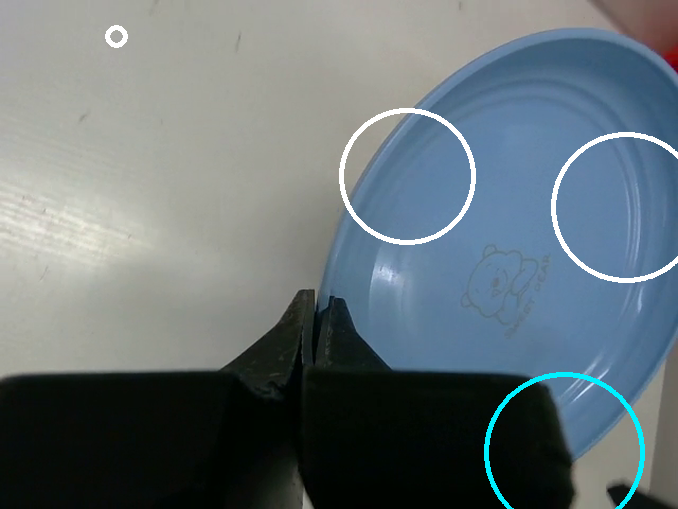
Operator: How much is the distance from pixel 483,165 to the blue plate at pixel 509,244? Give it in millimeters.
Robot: 39 mm
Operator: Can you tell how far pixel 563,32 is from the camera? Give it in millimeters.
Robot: 137 mm
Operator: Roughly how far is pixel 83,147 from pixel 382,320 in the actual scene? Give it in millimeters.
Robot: 250 mm
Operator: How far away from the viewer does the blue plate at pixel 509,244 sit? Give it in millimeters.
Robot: 180 mm
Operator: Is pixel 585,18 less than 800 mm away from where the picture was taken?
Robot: yes
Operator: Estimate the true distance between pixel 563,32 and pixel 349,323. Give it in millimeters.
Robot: 120 mm
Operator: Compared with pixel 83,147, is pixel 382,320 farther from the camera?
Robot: no
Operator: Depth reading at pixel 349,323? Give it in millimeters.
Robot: 112 mm
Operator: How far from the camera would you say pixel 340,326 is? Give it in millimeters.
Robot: 109 mm
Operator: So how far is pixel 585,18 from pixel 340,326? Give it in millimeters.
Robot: 669 mm
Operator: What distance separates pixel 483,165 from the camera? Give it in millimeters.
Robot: 162 mm
